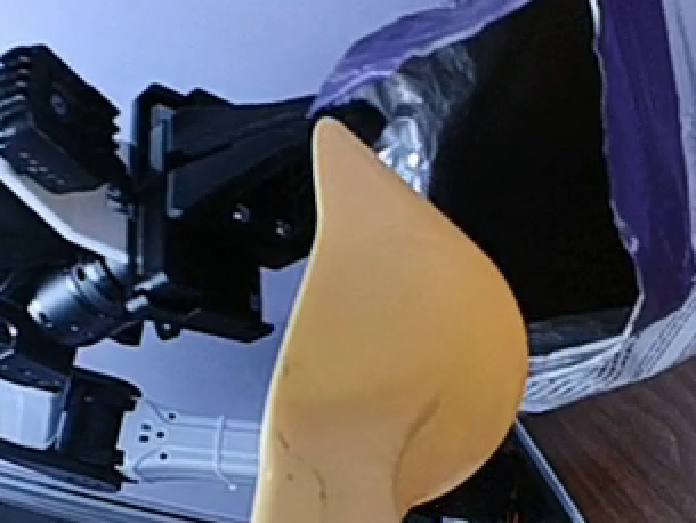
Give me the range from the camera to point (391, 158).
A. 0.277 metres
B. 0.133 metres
A
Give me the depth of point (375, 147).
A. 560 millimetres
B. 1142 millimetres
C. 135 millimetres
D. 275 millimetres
D
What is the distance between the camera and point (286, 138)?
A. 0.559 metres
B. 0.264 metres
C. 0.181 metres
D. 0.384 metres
B
